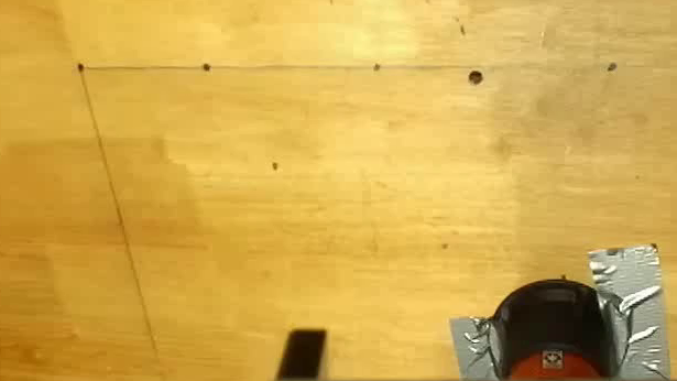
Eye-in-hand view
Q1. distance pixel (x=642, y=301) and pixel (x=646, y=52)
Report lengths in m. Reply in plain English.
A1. 0.191 m

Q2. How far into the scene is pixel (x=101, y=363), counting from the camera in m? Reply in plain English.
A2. It's 0.775 m away.

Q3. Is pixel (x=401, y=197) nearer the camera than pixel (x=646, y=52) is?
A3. nope

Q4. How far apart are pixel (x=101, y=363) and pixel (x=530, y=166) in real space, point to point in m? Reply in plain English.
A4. Roughly 0.453 m in a straight line.

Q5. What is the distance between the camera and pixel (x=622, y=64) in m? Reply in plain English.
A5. Maybe 0.524 m.

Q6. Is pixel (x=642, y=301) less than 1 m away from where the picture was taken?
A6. yep

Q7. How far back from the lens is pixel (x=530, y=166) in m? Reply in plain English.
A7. Close to 0.572 m.

